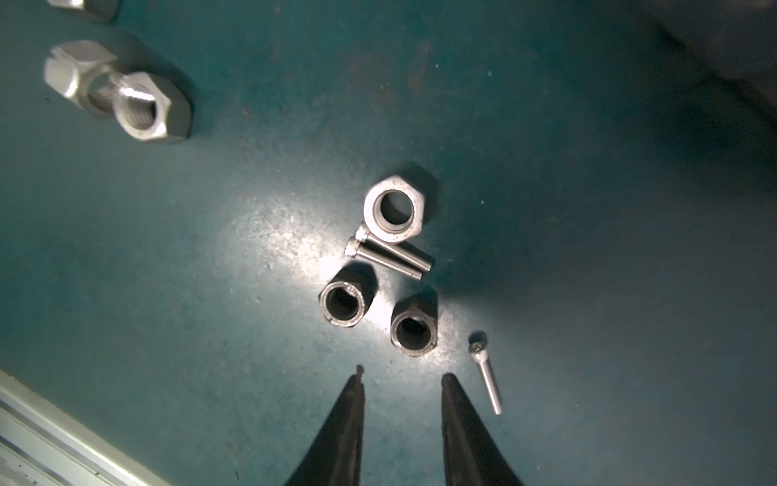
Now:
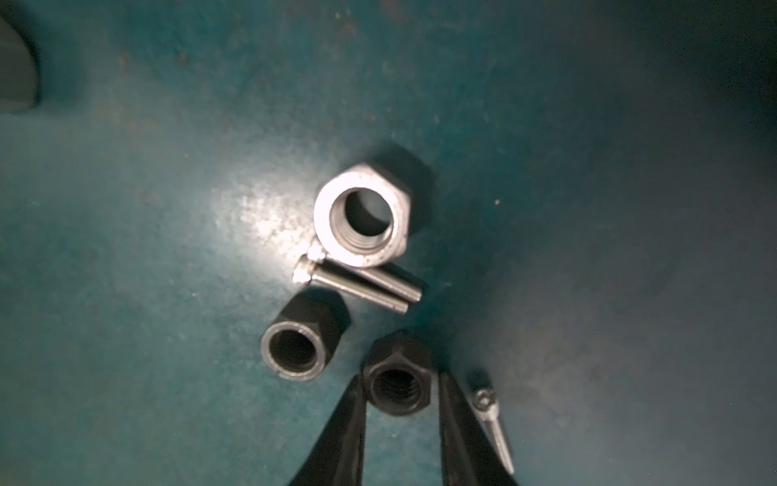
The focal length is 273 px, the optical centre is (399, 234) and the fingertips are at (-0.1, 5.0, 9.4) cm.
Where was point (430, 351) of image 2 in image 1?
[437, 310]
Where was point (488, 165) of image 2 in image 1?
[475, 178]
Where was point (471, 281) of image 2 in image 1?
[466, 258]
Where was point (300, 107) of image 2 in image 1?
[355, 140]
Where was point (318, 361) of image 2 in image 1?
[359, 310]
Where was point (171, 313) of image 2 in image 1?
[253, 282]
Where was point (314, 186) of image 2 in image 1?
[361, 191]
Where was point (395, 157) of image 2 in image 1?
[415, 172]
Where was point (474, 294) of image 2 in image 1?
[469, 268]
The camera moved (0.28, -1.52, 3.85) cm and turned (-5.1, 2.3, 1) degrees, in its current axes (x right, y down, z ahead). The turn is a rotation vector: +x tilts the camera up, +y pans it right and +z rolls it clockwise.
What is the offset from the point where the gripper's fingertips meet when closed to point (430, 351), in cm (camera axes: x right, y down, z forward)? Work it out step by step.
Same point in image 1: (437, 310)
Lens distortion: small
Without the rotation = (437, 310) rotated by (5.1, -2.3, -1) degrees = (426, 284)
Shift in y = 284 - 351 = -67 px
Pixels from centre = 284 - 234 = 50 px
Depth = (focal length · move down - pixels from centre · move ahead) / shift = (273 · (-1.52) - 50 · 3.85) / (-67) = (-414.96 - 192.5) / (-67) = -607.46 / (-67) = 9.1 cm
Right of the camera ≈ 1.0 cm
Down from the camera ≈ 3.7 cm
From the fingertips = (right, down, depth) - fingertips = (1.0, 3.7, 9.1) - (-0.1, 5.0, 9.4) = (1.1, -1.3, -0.3) cm
Between the fingers? maybe
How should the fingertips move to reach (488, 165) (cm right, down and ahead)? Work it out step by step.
Same point in image 1: (475, 178)
Lens distortion: small
Without the rotation = (475, 178) rotated by (5.1, -2.3, -1) degrees = (464, 152)
Shift in x = 464 - 488 = -24 px
Pixels from centre = 464 - 399 = 65 px
Depth = (focal length · move right - pixels from centre · move ahead) / shift = (273 · 0.28 - 65 · 3.85) / (-24) = (76.44 - 250.25) / (-24) = -173.81 / (-24) = 7.2 cm
Right of the camera = (x - centre x) · depth / focal length = (488 - 399) · 7.2 / 273 = 2.3 cm
Down from the camera = (y - centre y) · depth / focal length = (165 - 234) · 7.2 / 273 = -1.8 cm
From the fingertips = (right, down, depth) - fingertips = (2.3, -1.8, 7.2) - (-0.1, 5.0, 9.4) = (2.4, -6.8, -2.2) cm
Between the fingers? no
